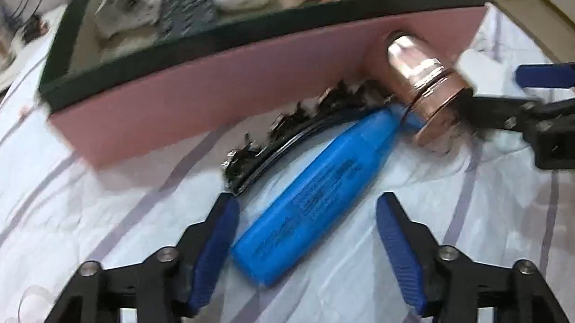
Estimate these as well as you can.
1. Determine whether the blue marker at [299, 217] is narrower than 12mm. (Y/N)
N.
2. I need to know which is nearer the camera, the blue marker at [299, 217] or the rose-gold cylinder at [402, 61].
The blue marker, it seems.
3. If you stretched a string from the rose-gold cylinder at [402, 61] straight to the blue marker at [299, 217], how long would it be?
Looks like 89mm.
